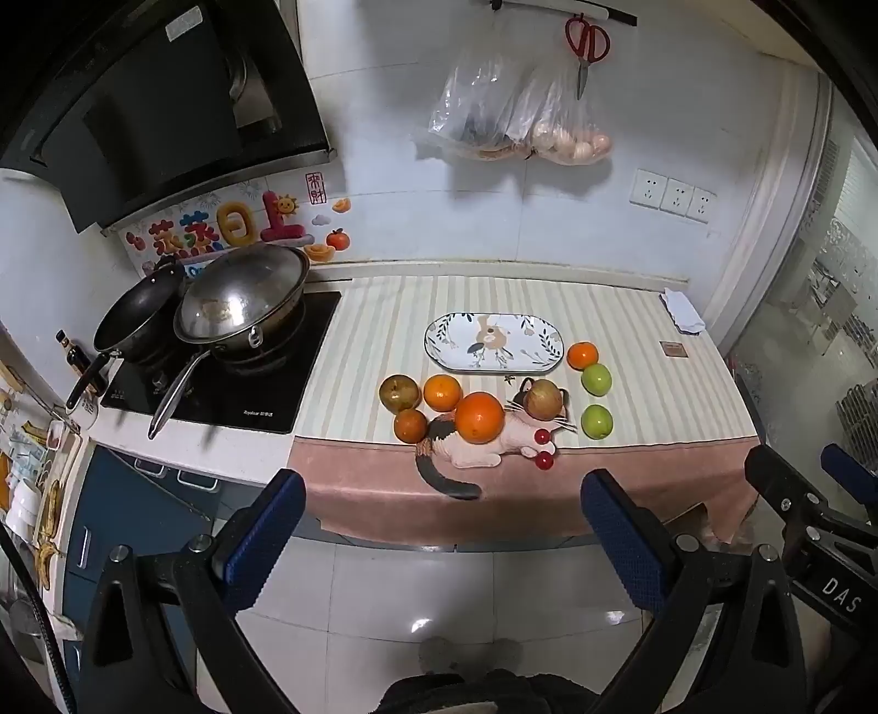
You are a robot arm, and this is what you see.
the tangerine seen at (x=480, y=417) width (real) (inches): 3.1
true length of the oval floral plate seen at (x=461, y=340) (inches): 11.1
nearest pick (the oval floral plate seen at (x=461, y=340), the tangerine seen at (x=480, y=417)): tangerine
